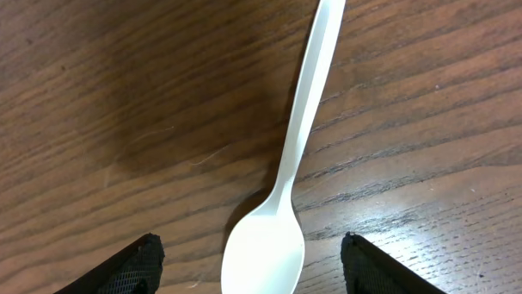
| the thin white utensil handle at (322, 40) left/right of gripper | Right. |
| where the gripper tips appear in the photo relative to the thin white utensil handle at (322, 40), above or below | Below. |
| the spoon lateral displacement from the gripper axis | Right 0.7 centimetres. |
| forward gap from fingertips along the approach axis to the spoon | 2.5 centimetres. |
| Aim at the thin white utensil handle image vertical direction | Up. |
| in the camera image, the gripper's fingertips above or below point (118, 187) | Below. |
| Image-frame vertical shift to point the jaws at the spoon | Down. |
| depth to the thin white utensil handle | 12.0 centimetres. |
